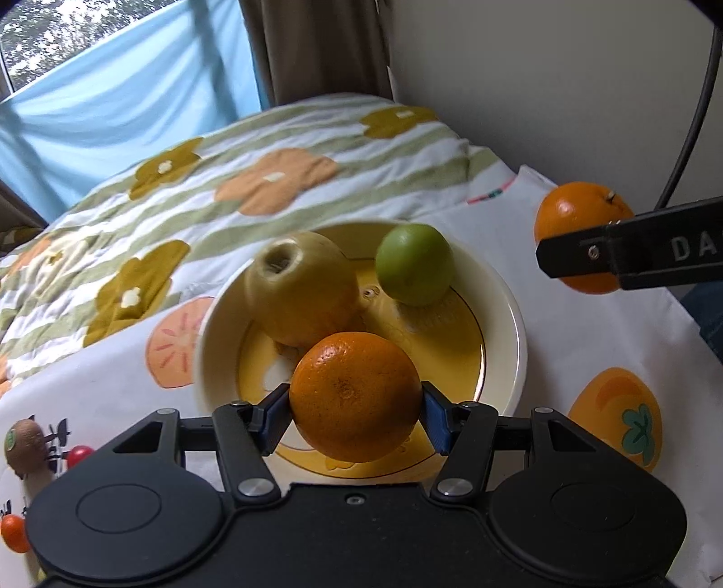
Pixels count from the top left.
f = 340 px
Prompt: What's the distance to the point at (189,208) from the camera position?
a: 37.6 centimeters b: 20.2 centimeters c: 70.2 centimeters
Response: c

Prompt: Measure how far the point at (512,101) and the point at (349,516) are from each other.
a: 21.5 centimeters b: 45.8 centimeters c: 10.1 centimeters d: 97.6 centimeters
Response: d

Prompt: Please determine how far apart the point at (444,446) and the point at (189,208) are.
a: 165.8 centimeters b: 37.8 centimeters c: 79.2 centimeters
Response: c

Prompt: What depth would a depth sensor at the camera report for the point at (444,446)?
a: 9.9 centimeters b: 6.3 centimeters
Response: a

Prompt: Compute the depth of the point at (349,516) in camera coordinates.
a: 5.5 centimeters b: 2.5 centimeters
Response: a

